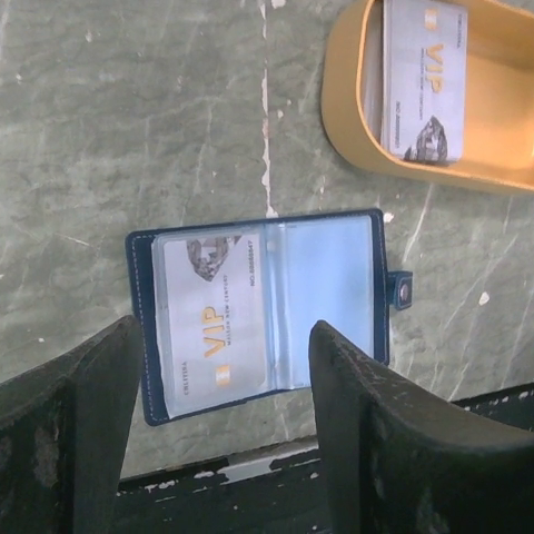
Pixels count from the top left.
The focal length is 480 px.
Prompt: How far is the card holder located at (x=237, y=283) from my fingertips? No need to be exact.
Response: 110 mm

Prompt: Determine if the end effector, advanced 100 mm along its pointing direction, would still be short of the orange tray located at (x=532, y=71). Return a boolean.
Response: True

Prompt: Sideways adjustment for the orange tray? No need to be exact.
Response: 204 mm right

